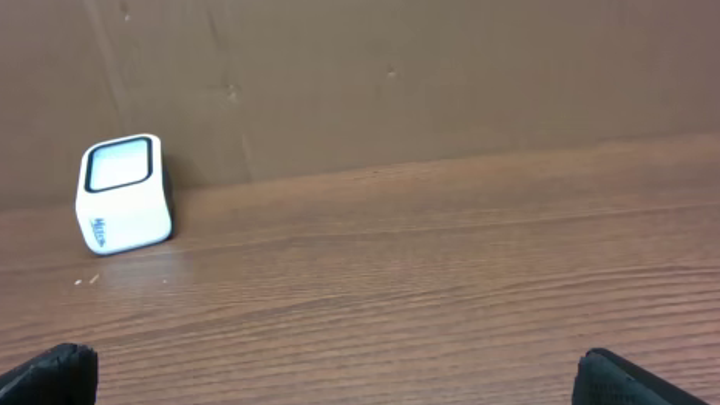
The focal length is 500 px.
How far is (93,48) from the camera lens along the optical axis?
1.887 feet

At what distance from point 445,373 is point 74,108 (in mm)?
552

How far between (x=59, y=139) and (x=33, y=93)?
0.07 meters

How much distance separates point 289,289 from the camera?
0.43 m

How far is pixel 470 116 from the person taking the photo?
60.9 cm

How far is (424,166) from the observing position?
62.4 cm

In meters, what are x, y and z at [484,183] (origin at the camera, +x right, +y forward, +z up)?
(0.137, 0.561, 0.022)

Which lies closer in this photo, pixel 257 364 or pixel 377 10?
pixel 257 364

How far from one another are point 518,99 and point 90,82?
0.52 m

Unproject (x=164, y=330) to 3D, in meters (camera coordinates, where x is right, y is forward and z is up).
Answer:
(-0.159, 0.402, -0.103)

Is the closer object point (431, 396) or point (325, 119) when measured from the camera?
point (431, 396)

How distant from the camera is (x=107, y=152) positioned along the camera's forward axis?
1.820 ft

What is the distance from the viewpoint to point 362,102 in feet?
1.97

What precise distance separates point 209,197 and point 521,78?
40.4 cm

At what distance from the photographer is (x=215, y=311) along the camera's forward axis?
0.42 metres

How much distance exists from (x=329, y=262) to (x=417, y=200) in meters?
0.14

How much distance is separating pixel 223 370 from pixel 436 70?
1.315 ft

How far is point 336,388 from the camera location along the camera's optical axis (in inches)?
12.92

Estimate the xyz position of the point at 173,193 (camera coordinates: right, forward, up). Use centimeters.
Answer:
(-24.4, 64.5, 1.1)

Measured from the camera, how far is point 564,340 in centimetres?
34.3

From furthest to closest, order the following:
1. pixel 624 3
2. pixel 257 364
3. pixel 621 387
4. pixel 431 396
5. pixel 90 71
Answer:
pixel 90 71 → pixel 624 3 → pixel 257 364 → pixel 431 396 → pixel 621 387

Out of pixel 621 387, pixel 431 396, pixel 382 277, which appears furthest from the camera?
pixel 382 277

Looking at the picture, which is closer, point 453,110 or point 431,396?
point 431,396
